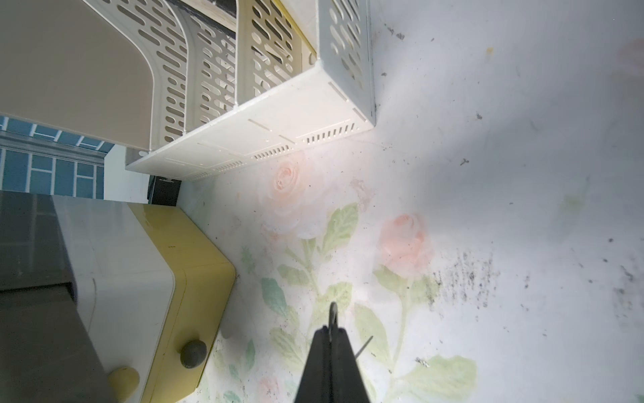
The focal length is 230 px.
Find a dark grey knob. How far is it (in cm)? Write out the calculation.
Pixel: (195, 350)
Endpoints: (184, 345), (202, 362)
Apparent span = √((202 - 184)² + (362 - 345)²) = 25 px
Actual span ≈ 2.8 cm
Distance = focal length × actual span / apparent span = 230 × 2.8 / 25 = 25.8 cm
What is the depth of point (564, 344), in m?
0.136
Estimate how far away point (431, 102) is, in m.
0.188
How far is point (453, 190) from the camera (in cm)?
17.4
